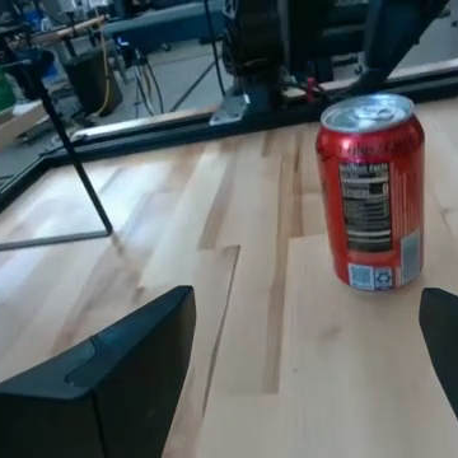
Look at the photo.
With 12 o'clock as straight ahead, which is closer to the direction of the silver lid for a viewer in front of the camera looking back at it: 3 o'clock or 9 o'clock? -> 9 o'clock
Looking at a transparency of this image from its reverse side, is the silver lid to the right or left? -> Left
